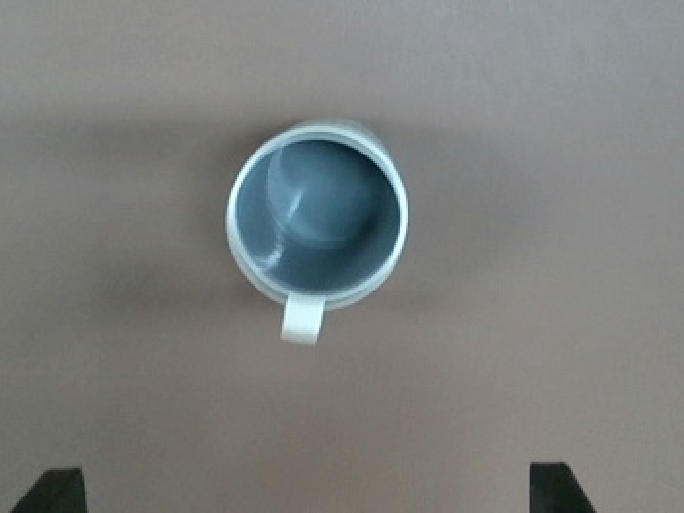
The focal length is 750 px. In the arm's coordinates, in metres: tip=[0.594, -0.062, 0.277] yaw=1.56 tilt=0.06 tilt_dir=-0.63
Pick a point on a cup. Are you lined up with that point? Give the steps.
Cup: pixel (317, 220)
Spot straight below the gripper: (350, 240)
Gap right in the image ≈ -0.018 m
Gap up in the image ≈ 0.009 m
Image right, in the arm's axes = (cos(yaw), sin(yaw)) = (cos(1.56), sin(1.56)) = (0.011, 1.000)
Image up, in the arm's axes = (-sin(yaw), cos(yaw)) = (-1.000, 0.011)
Move = gap right * image right + gap up * image up = -0.018 * (0.011, 1.000) + 0.009 * (-1.000, 0.011) = (-0.009, -0.018) m
Target = tip + move = (0.594, -0.062) + (-0.009, -0.018) = (0.585, -0.080) m
Distance to move = sqrt((-0.009)^2 + (-0.018)^2) = 0.02012 m
Lined up (within 0.02 m)? 0.02012 >= 0.02, so no
